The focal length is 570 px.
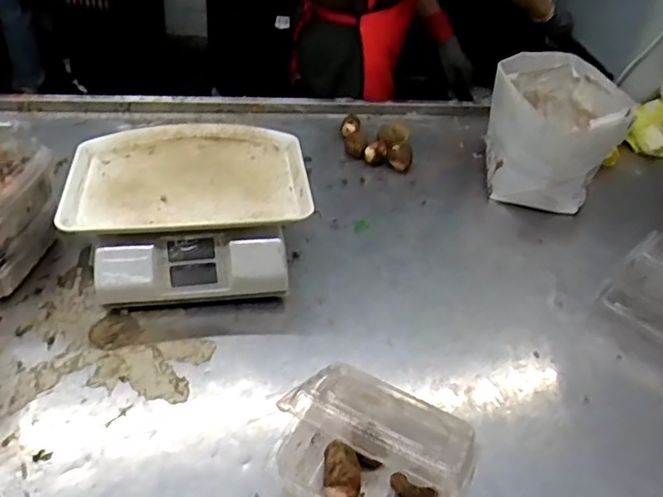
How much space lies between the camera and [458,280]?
82.5cm

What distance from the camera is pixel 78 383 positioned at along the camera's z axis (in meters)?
0.642

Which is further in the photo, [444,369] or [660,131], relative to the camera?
[660,131]

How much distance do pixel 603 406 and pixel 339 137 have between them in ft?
2.123

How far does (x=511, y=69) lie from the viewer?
3.377 feet

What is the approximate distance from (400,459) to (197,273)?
361mm

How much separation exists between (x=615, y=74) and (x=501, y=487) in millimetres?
1294

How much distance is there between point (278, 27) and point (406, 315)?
1.339 metres

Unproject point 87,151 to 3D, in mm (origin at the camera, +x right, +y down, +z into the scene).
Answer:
(-330, -130, 775)

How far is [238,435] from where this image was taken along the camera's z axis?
0.599 m

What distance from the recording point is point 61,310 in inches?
28.37

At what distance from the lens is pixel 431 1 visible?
1.621m

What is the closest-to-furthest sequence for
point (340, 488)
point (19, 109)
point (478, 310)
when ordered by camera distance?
point (340, 488), point (478, 310), point (19, 109)

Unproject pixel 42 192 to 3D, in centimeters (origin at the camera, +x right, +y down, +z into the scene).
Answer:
(-37.4, -7.2, 74.3)

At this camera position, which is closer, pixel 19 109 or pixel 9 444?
pixel 9 444

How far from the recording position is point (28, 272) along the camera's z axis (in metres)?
0.757

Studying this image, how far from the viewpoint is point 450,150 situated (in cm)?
107.2

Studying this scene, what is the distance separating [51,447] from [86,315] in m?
0.181

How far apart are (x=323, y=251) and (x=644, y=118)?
78.7 centimetres

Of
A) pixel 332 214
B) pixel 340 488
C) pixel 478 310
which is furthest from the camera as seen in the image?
pixel 332 214

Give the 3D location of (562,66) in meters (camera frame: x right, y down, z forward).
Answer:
(0.417, -0.328, 1.035)

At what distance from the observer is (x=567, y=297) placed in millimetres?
811
